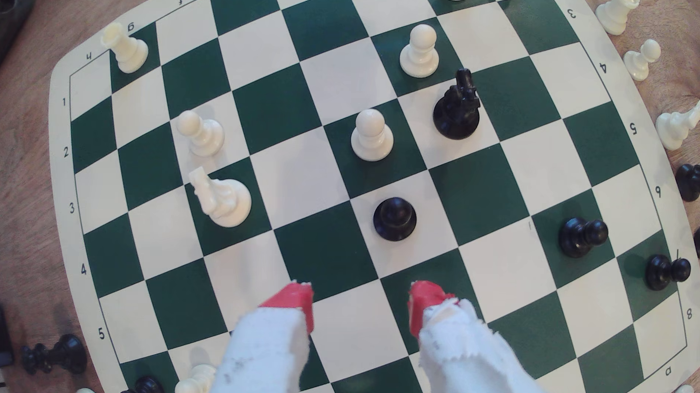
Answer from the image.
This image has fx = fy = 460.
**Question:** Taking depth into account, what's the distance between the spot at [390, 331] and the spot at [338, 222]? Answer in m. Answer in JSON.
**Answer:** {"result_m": 0.053}

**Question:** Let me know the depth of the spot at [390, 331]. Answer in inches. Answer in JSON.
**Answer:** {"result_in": 7.5}

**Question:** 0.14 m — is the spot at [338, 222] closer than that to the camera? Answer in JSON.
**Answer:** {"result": false}

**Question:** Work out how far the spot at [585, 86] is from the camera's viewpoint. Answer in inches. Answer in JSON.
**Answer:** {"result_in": 8.0}

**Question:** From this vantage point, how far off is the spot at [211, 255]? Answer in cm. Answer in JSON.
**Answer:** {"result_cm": 20.4}

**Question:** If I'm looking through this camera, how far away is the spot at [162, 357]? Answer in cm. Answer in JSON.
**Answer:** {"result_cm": 19.8}

